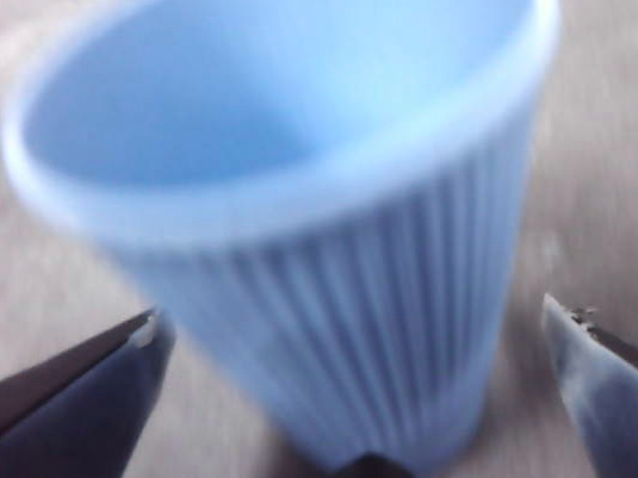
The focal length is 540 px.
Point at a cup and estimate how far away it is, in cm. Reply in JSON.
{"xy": [284, 132], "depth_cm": 13.4}
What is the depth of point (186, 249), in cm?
6.1
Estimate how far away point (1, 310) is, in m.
0.21
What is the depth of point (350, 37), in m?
0.12
